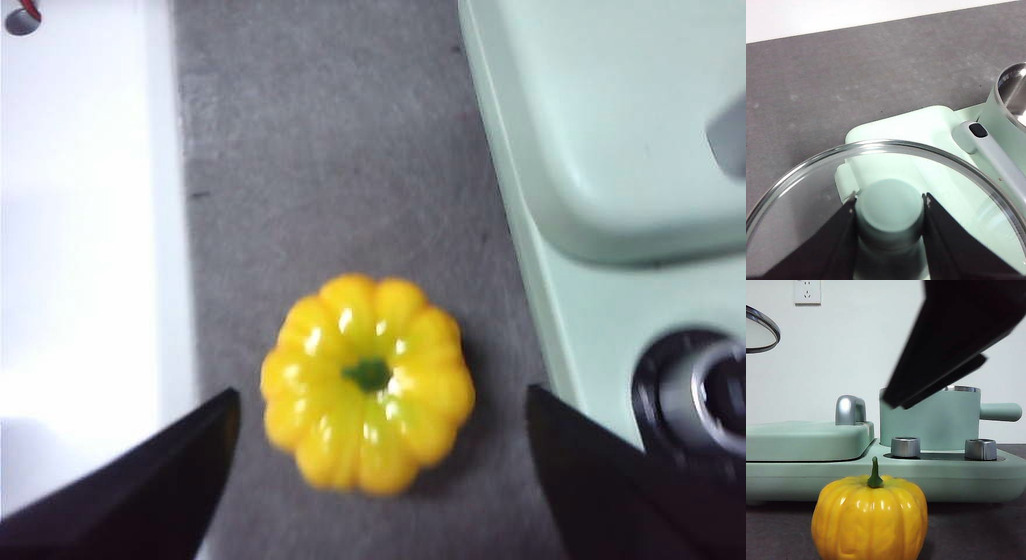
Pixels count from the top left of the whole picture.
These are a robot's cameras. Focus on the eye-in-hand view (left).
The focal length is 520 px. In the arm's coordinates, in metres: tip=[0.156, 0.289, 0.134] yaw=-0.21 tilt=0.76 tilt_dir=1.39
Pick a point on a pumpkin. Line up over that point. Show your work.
Pumpkin: pixel (367, 378)
Spot straight below the gripper: (387, 432)
Error right in the picture ≈ -0.007 m
Error up in the picture ≈ 0.019 m
Picture right, in the arm's axes = (cos(yaw), sin(yaw)) = (cos(-0.21), sin(-0.21)) = (0.978, -0.208)
Picture up, in the arm's axes = (-sin(yaw), cos(yaw)) = (0.208, 0.978)
Move = error right · picture right + error up · picture up = -0.007 · (0.978, -0.208) + 0.019 · (0.208, 0.978) = (-0.003, 0.020) m
New position = tip + move = (0.156, 0.289) + (-0.003, 0.020) = (0.153, 0.309) m
Distance to move = √((-0.003)² + 0.020²) = 0.02022 m
Lined up before the move (within 0.02 m)? 0.02022 ≥ 0.02, so no
